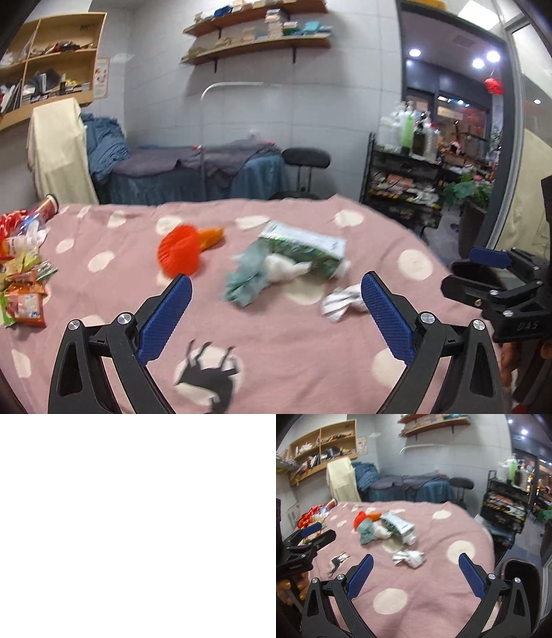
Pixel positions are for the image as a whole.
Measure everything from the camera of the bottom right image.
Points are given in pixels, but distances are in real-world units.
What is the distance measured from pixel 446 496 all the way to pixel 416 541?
41.24 inches

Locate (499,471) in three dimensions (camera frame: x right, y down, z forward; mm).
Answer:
(697, -450, 590)

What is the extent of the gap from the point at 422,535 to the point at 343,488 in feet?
5.183

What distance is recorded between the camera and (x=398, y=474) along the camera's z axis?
2118 mm

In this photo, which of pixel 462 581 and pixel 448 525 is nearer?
pixel 462 581

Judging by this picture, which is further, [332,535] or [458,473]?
[458,473]

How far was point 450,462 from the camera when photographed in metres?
1.183

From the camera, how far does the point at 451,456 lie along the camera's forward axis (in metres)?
1.133

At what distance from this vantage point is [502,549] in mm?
557

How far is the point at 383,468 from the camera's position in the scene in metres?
2.481

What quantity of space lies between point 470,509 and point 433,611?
1.388 metres

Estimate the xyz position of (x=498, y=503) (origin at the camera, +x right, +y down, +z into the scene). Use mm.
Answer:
(514, -135, 502)

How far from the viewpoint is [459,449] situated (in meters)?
0.994

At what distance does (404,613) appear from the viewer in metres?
0.129

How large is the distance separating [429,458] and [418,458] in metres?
0.248

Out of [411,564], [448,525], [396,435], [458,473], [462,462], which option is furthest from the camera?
[396,435]

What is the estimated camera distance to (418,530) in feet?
1.071
